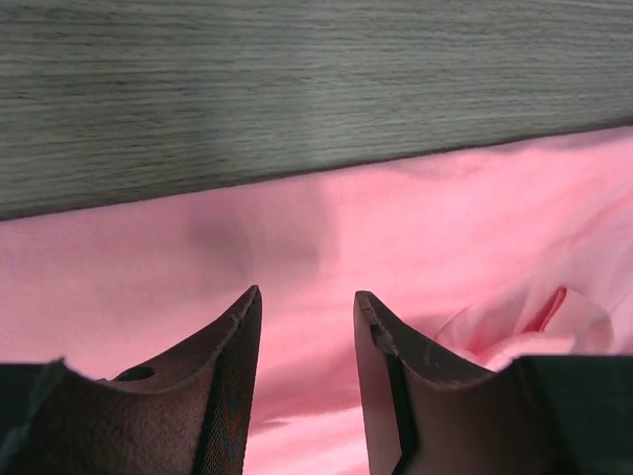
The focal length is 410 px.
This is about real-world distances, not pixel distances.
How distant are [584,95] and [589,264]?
10.6 cm

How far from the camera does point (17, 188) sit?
0.388 ft

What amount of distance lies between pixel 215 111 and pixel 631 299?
0.313m

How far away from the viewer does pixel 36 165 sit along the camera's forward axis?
117 millimetres

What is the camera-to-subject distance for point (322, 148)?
15.0 cm

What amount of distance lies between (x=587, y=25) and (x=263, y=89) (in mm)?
145

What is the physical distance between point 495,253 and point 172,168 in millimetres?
158

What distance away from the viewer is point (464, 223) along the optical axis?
0.190 metres

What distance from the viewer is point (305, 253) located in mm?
165

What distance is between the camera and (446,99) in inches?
6.36

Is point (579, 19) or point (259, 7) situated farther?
point (579, 19)

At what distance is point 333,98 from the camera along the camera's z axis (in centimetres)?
14.4

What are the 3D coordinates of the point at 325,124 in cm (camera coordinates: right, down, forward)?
(0.3, -4.0, 14.6)

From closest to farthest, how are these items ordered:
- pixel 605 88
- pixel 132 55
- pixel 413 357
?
pixel 413 357 → pixel 132 55 → pixel 605 88

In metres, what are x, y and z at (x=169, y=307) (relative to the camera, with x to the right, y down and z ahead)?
(-0.055, 0.026, 0.152)

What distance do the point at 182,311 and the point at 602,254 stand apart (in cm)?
24.2

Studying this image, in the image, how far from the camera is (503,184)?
18.9cm

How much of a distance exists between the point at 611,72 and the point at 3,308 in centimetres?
26.5

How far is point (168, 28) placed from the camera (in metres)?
0.116

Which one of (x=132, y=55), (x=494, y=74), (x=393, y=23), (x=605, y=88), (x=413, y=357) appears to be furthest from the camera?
(x=605, y=88)

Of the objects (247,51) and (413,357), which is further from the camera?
(247,51)

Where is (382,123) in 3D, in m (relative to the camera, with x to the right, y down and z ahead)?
(0.025, -0.043, 0.155)

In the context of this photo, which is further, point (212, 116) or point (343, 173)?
point (343, 173)
